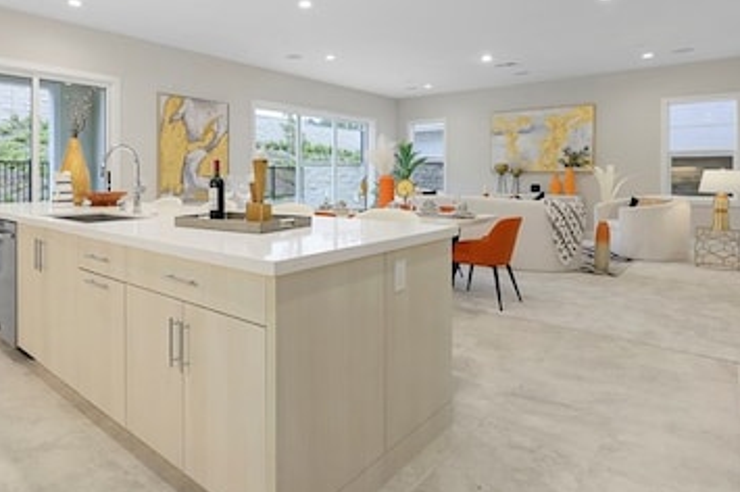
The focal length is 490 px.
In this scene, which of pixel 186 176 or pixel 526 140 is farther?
pixel 526 140

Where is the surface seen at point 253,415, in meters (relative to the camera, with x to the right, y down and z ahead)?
(-0.35, 0.47, 1.45)

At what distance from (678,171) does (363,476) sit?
867cm

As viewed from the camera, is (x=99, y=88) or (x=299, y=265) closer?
(x=299, y=265)

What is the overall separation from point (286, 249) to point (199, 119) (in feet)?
19.0

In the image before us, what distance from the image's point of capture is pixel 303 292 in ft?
4.71

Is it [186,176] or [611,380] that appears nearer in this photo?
[611,380]

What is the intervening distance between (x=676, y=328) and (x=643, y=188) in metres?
5.60

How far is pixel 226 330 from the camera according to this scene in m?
1.47

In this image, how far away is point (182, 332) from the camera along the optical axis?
1.59 meters

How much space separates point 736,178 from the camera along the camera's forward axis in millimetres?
6542

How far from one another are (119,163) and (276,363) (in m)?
5.35

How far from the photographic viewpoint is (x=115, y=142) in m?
5.44

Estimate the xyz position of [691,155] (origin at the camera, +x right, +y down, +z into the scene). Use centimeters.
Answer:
(492, -154, 857)

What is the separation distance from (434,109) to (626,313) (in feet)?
23.5

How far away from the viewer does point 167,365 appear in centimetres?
167

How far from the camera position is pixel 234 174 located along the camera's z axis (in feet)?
23.7

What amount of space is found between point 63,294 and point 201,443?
1.18 m

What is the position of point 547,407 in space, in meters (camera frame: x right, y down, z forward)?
(0.79, 0.73, 2.64)

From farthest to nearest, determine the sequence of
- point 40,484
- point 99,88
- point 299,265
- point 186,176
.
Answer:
1. point 186,176
2. point 99,88
3. point 40,484
4. point 299,265

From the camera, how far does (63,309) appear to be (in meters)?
2.24

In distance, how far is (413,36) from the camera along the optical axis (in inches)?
242

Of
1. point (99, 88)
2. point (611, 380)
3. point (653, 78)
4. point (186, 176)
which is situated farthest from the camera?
point (653, 78)
